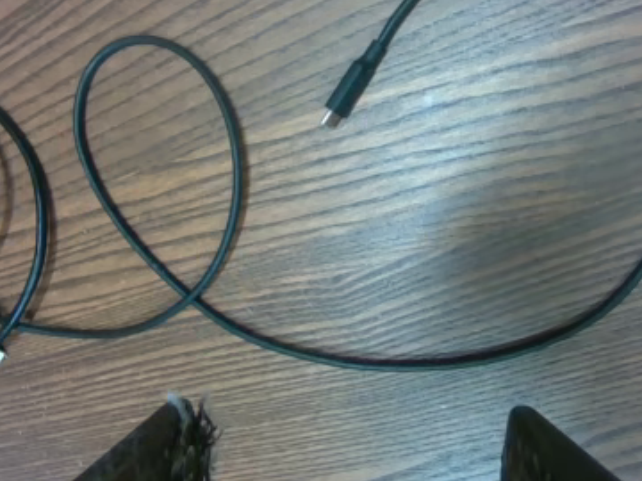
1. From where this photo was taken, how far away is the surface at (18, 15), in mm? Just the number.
288
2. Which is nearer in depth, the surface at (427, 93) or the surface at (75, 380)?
surface at (427, 93)
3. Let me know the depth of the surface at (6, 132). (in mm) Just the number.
301
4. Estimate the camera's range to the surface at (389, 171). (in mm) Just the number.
248
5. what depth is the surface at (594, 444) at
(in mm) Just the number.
240
